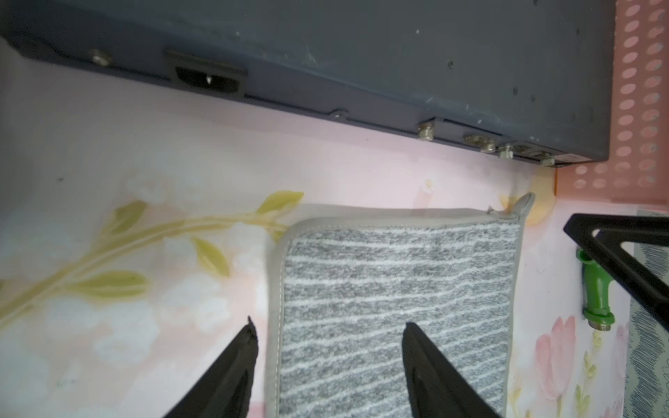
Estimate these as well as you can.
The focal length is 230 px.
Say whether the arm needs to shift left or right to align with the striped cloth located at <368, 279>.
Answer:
Right
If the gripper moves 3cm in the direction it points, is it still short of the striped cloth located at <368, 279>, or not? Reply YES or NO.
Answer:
YES
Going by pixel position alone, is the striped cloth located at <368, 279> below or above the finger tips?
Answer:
Above
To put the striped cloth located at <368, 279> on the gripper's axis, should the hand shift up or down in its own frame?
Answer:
Down
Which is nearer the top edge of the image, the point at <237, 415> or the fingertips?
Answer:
The fingertips
